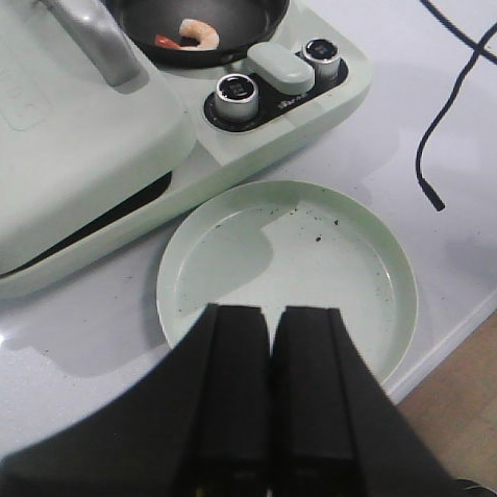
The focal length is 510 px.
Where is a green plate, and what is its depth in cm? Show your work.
Pixel: (271, 245)
Opposite edges: (165, 252), (416, 294)
Size in pixels = sqrt((416 - 165)**2 + (294 - 252)**2) = 254 px
Actual size ~ 18.5 cm
Depth = focal length * actual size / size in pixels = 510 * 18.5 / 254 = 37.1 cm
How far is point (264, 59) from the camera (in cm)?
38.1
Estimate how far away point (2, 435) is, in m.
0.32
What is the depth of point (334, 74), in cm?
42.4
